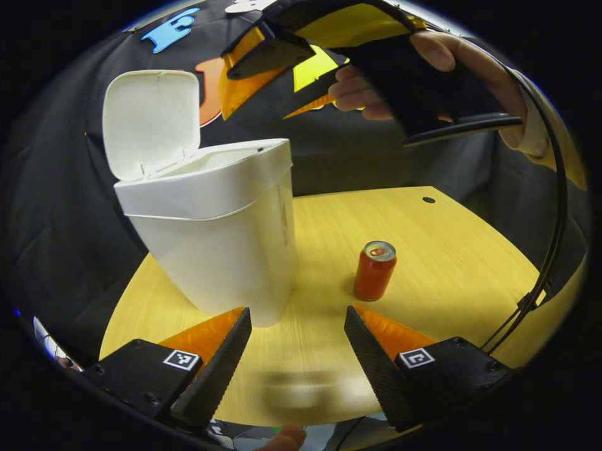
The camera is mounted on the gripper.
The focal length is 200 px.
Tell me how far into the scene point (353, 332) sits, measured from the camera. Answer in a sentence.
By my estimate, point (353, 332) is 0.119 m from the camera.
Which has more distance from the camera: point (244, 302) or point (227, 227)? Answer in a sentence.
Seen from the camera, of point (227, 227) and point (244, 302) the further one is point (244, 302).
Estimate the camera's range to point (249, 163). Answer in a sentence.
The picture puts point (249, 163) at a depth of 0.158 m.
